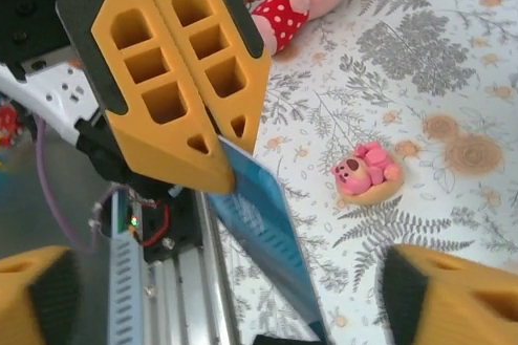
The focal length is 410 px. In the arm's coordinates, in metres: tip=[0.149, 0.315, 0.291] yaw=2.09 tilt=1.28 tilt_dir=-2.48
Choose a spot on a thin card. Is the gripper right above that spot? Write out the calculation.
Thin card: pixel (253, 213)
Where the gripper would land: (286, 319)
Gap right in the image ~ 0.001 m
Gap up in the image ~ 0.021 m
Image right, in the arm's axes = (cos(yaw), sin(yaw)) = (cos(2.09), sin(2.09)) = (-0.496, 0.868)
Image up, in the arm's axes = (-sin(yaw), cos(yaw)) = (-0.868, -0.496)
Move = gap right * image right + gap up * image up = 0.001 * (-0.496, 0.868) + 0.021 * (-0.868, -0.496) = (-0.019, -0.010) m
Target = tip + move = (0.149, 0.315) + (-0.019, -0.010) = (0.130, 0.305) m
Distance to move = sqrt((-0.019)**2 + (-0.010)**2) = 0.021 m
Lined up (within 0.02 m)? 0.021 >= 0.02, so no
